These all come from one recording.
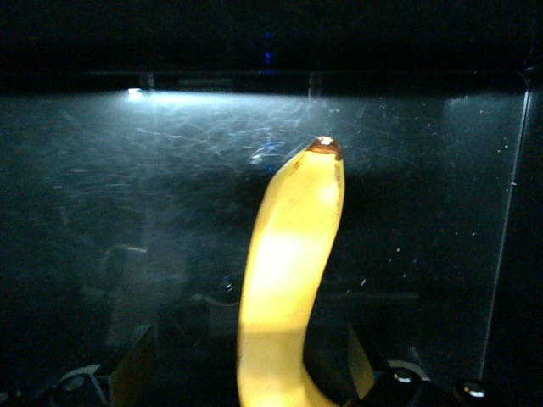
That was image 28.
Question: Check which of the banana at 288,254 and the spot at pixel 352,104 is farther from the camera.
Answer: The spot at pixel 352,104.

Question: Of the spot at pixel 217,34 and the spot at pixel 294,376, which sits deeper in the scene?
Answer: The spot at pixel 294,376.

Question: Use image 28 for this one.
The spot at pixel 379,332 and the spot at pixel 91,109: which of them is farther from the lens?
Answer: The spot at pixel 379,332.

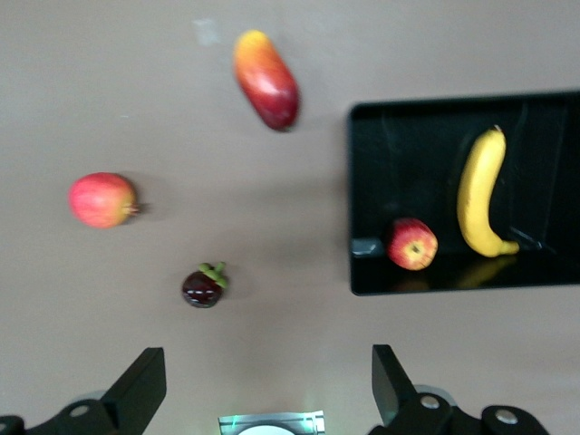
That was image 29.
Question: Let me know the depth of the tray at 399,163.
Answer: 504 mm.

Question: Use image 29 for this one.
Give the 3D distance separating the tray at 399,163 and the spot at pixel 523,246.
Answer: 240 mm.

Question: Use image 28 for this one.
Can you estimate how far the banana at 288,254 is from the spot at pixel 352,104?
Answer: 80 mm.

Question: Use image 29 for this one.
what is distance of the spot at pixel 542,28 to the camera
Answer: 445 mm.

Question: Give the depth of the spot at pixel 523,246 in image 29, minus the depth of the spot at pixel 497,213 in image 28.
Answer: 366 mm.

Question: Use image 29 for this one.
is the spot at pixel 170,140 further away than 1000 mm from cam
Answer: No.

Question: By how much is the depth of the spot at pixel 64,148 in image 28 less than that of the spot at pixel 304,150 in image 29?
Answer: 333 mm.

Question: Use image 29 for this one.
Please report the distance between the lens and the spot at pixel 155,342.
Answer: 608 mm.

